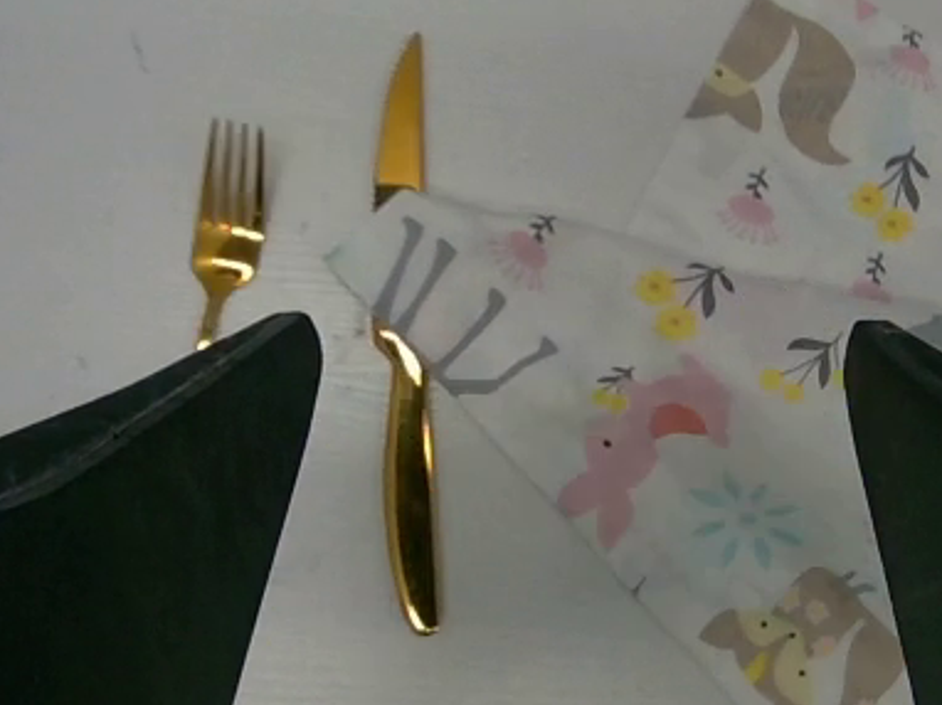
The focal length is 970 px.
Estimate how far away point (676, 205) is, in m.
0.373
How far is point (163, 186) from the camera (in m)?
0.351
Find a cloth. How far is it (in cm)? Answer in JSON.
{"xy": [854, 173], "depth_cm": 38.4}
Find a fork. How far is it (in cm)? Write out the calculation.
Position in the image: (228, 230)
Edge pixels: (196, 232), (262, 242)
Apparent span = √((262 - 196)² + (242 - 232)²) = 67 px
True span ≈ 2.4 cm
Distance = focal length · true span / apparent span = 970 · 2.4 / 67 = 34.7 cm
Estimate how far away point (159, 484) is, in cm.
9.9
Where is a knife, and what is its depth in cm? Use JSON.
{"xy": [398, 163], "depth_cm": 36.2}
